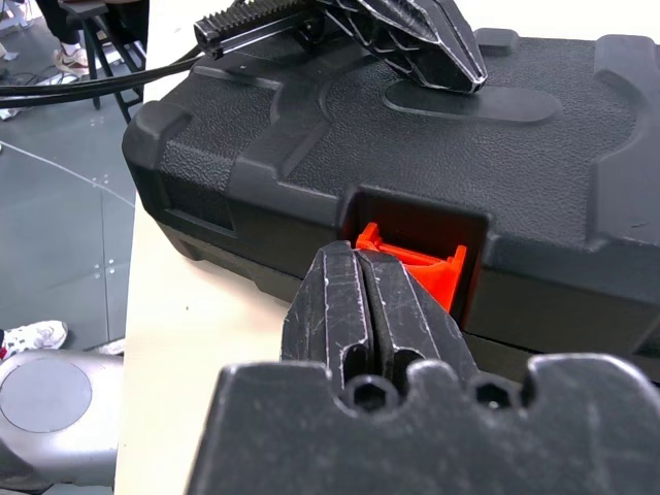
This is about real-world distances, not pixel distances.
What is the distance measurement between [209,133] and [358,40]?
0.07 m

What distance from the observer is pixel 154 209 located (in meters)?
0.16

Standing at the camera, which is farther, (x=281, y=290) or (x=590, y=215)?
(x=281, y=290)

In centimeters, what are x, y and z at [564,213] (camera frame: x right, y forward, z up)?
(5.9, 10.2, 0.7)

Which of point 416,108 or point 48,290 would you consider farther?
point 48,290

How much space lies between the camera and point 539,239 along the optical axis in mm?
97

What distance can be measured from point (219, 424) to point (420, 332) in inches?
1.32

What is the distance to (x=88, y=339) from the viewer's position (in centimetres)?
101.2

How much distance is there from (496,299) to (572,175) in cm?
4.0

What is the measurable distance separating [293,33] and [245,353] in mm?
135

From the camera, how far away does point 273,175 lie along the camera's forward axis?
0.12 meters

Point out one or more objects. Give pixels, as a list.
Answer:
- latch [414, 263]

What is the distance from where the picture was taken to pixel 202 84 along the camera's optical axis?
0.17 metres

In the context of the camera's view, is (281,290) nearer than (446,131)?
No

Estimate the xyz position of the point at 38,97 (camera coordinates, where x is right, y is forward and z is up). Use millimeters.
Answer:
(-132, 185, 67)

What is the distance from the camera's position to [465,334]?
4.52 inches

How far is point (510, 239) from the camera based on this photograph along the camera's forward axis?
9.8cm

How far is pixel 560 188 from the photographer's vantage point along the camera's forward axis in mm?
107
